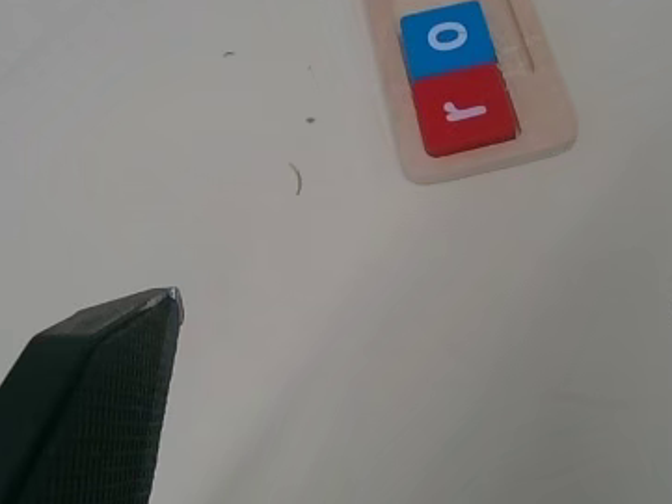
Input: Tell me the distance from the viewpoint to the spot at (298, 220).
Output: 27.1 cm.
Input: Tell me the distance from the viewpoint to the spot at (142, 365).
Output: 9.0 cm.
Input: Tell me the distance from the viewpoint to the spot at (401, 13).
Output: 30.8 cm.
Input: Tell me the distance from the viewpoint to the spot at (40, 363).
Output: 7.4 cm.
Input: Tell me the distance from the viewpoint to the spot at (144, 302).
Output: 9.5 cm.
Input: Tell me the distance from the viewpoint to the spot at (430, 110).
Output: 26.8 cm.
